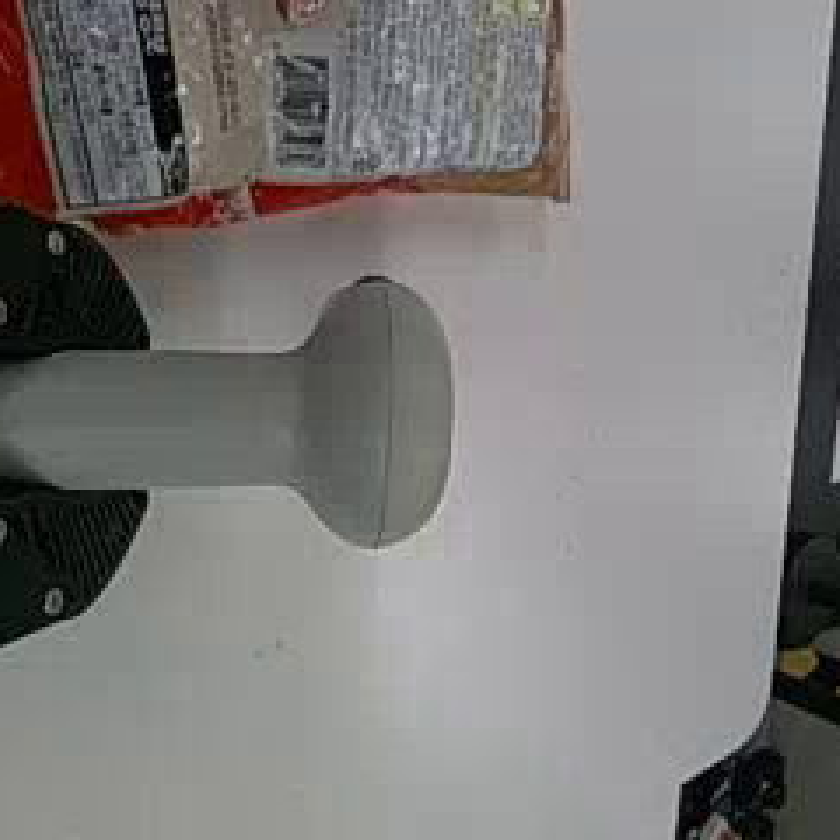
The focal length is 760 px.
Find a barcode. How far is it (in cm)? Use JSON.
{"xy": [299, 68], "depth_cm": 21.7}
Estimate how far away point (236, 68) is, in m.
0.207
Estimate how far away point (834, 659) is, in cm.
206.3
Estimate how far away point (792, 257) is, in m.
0.466
